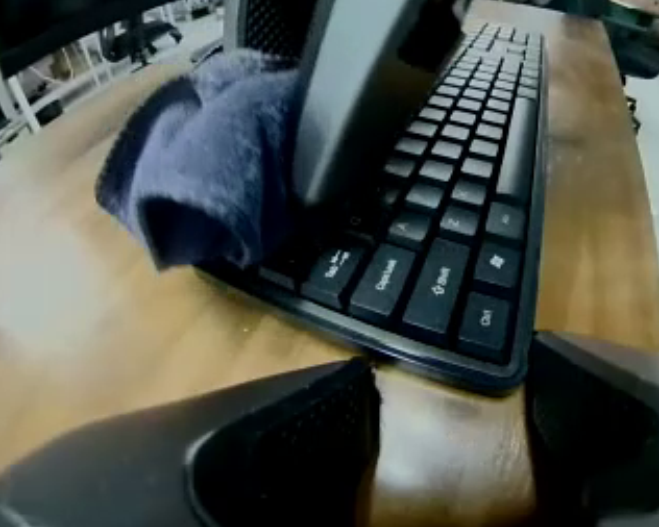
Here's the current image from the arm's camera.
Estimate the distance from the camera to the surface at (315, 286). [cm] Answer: 12.2 cm
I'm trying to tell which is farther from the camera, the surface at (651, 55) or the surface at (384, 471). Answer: the surface at (651, 55)
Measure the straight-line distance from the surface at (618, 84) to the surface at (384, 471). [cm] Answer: 41.0 cm
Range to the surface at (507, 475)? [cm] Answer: 8.8 cm
